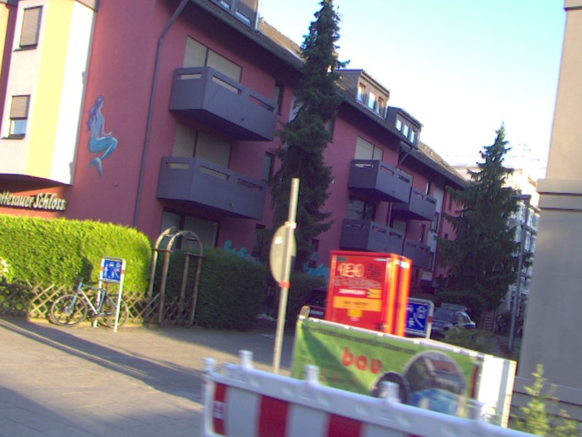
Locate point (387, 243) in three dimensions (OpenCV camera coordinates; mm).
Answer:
(4749, 1191, 29962)

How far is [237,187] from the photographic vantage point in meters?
21.3

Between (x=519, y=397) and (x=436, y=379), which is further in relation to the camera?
(x=519, y=397)

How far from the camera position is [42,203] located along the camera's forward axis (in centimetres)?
2216

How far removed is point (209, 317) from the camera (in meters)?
16.5

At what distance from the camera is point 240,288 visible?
1724cm

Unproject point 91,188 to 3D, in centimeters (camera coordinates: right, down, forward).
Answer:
(-629, -85, 2101)

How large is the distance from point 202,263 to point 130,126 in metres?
5.82

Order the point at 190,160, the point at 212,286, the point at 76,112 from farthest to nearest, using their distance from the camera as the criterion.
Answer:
the point at 76,112
the point at 190,160
the point at 212,286

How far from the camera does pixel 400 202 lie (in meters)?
31.2

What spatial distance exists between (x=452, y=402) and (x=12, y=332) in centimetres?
963

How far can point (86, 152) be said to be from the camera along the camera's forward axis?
843 inches

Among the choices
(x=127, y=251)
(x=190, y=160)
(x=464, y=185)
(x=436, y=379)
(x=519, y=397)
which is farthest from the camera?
(x=464, y=185)

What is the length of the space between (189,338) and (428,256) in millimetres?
23973

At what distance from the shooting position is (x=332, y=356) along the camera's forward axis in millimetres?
5846

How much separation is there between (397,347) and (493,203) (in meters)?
33.4

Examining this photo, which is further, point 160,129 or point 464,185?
point 464,185

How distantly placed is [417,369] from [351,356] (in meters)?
0.77

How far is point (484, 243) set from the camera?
3540 centimetres

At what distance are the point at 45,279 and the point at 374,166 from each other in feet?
55.3

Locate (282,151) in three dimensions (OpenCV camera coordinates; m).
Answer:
(-0.24, -2.37, 23.83)

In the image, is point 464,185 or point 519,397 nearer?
point 519,397

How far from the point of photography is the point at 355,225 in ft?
95.7
